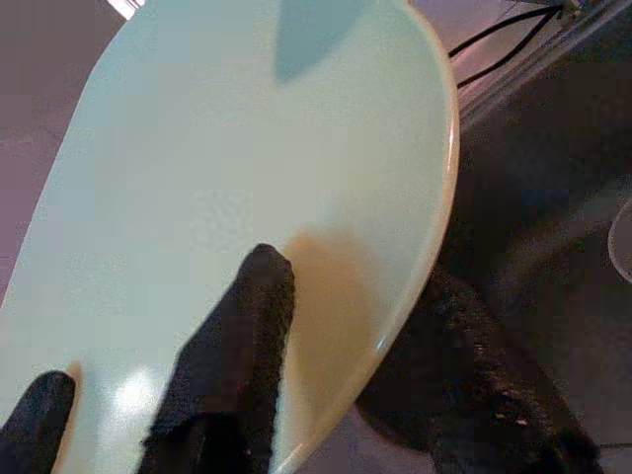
How far into the scene is the surface at (310, 42), counting from the camera?
12.8 centimeters.
I'd like to know which is nearer the camera: the surface at (277, 51) or the surface at (72, 316).
The surface at (277, 51).
How long would a straight line from the surface at (527, 408) to the surface at (505, 361) be?
0.8 centimeters.
which is deeper the surface at (527, 408) or the surface at (610, 196)
The surface at (610, 196).
From where this photo was taken, how far away is the surface at (505, 361)?
6.3 centimeters.
Give an estimate of the distance between the surface at (277, 51) and the surface at (310, 42).
1.6 centimeters.
